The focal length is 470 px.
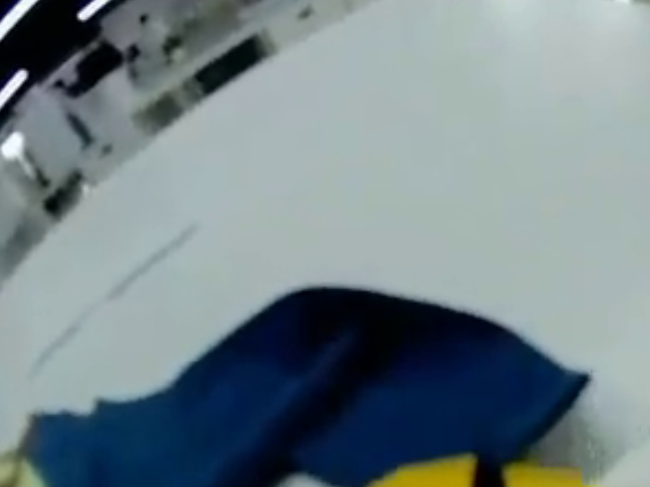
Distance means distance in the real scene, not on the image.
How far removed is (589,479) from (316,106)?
44.3 centimetres

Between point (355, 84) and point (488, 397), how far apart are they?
41.1cm

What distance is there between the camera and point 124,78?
7.626ft

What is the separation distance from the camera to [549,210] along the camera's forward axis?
0.19 metres

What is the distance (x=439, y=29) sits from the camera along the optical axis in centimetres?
49.7

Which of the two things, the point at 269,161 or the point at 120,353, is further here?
the point at 269,161

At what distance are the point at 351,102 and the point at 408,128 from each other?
130mm

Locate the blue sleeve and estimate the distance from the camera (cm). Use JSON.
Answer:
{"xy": [305, 413], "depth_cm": 17.1}

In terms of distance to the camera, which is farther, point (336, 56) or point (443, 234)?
point (336, 56)

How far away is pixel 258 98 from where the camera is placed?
673 millimetres

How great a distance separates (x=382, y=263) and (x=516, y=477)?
14.5 centimetres

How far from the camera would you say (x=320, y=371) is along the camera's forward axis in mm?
175

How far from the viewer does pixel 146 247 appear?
45.3cm

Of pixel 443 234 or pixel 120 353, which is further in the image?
pixel 120 353

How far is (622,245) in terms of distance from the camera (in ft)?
0.51

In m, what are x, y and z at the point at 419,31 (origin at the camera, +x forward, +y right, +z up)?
(0.528, 0.104, 0.265)

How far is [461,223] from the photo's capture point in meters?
0.22

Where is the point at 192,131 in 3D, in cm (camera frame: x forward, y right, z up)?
(77.6, -24.1, 18.9)
